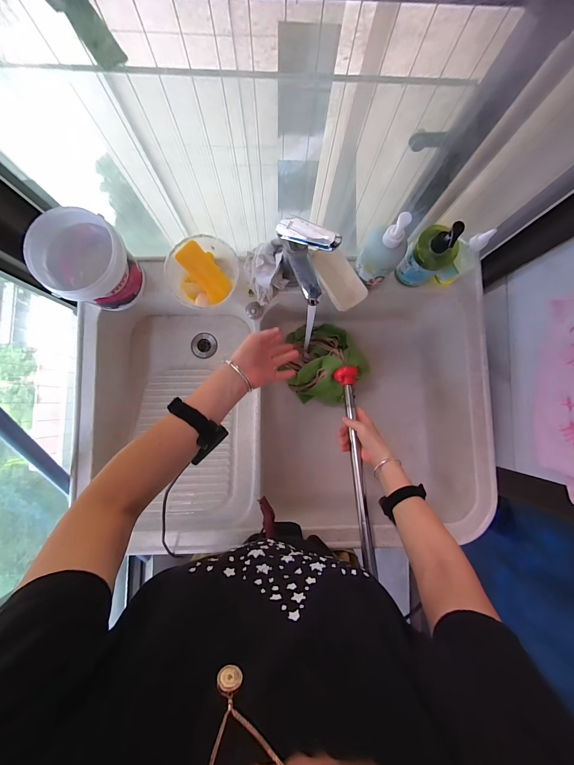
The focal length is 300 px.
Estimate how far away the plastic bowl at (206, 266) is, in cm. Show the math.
Edges: (163, 270), (239, 270)
Real size ≈ 15.4 cm
Size in pixels = 239 - 163 = 76 px
Distance from the camera = focal length · real size / size in pixels = 300 · 15.4 / 76 = 60.8 cm
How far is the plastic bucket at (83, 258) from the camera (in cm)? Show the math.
Edges: (24, 260), (136, 260)
Real size ≈ 20.9 cm
Size in pixels = 136 - 24 = 112 px
Distance from the camera = focal length · real size / size in pixels = 300 · 20.9 / 112 = 56.0 cm
